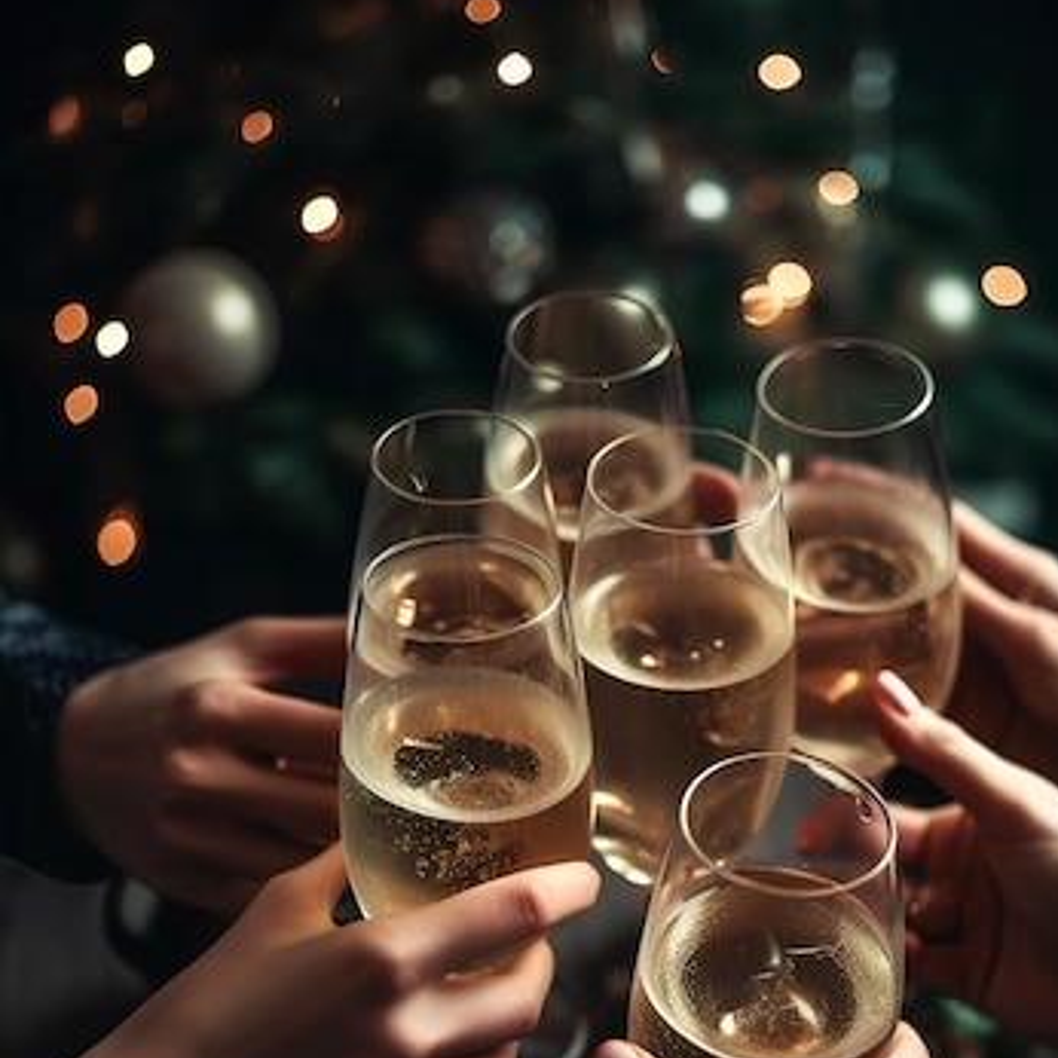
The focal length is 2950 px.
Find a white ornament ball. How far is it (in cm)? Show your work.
Pixel: (200, 328)
Edge pixels: (175, 252), (224, 399)
Span in the image = √((224 − 175)² + (399 − 252)²) = 155 px
True span ≈ 7.0 cm
Distance = focal length × true span ÷ span in the image = 2950 × 7.0 ÷ 155 = 133.2 cm
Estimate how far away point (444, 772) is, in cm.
89.2
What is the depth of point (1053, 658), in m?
1.090
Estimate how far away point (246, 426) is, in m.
1.521
